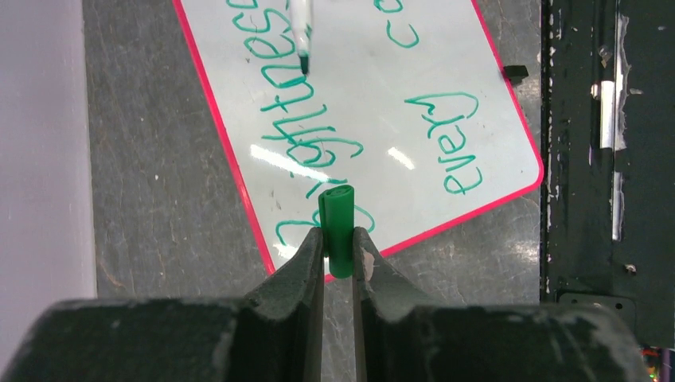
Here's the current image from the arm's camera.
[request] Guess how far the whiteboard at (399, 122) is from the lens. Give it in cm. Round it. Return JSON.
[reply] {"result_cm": 31}
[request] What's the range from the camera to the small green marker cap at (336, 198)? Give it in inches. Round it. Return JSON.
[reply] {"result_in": 5}
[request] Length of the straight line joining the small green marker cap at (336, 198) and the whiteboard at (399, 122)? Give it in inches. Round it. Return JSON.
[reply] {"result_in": 8}
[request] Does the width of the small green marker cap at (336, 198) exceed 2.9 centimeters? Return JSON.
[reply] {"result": false}
